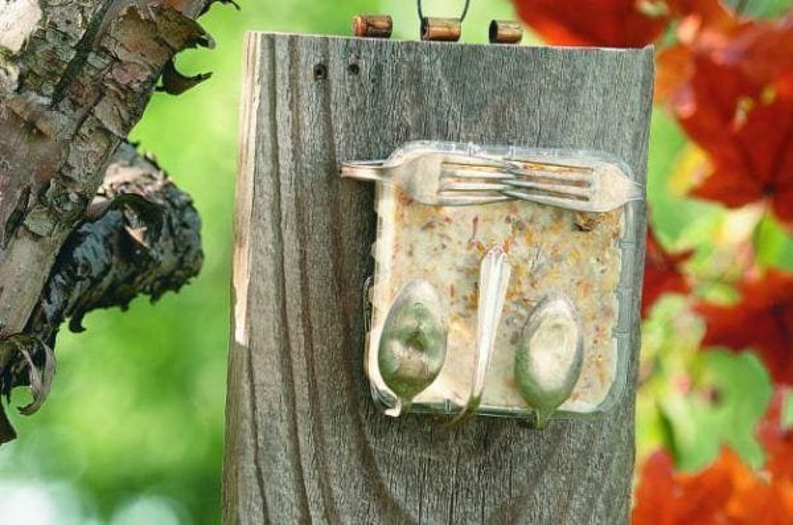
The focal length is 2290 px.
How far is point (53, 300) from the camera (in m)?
1.28
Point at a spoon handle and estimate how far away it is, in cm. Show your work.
Position in the image: (487, 322)
Opposite edges: (467, 418), (500, 246)
Size in the image = sqrt((500 - 467)^2 + (418 - 246)^2) = 175 px
Real size: about 8.8 cm
Distance from the camera = focal length * real size / size in the image = 2290 * 8.8 / 175 = 115.2 cm
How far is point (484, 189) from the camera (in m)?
1.16
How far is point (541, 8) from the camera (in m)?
1.54
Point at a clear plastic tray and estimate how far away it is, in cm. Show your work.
Position in the image: (534, 277)
Opposite edges: (373, 250), (632, 314)
Size in the image = sqrt((632 - 373)^2 + (314 - 250)^2) = 267 px
Real size: about 13.6 cm
Distance from the camera = focal length * real size / size in the image = 2290 * 13.6 / 267 = 116.6 cm
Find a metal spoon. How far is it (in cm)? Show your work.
Position in the image: (413, 343)
Opposite edges: (397, 415), (423, 281)
Size in the image = sqrt((423 - 397)^2 + (415 - 281)^2) = 136 px
Real size: about 6.8 cm
Distance from the camera = focal length * real size / size in the image = 2290 * 6.8 / 136 = 114.5 cm
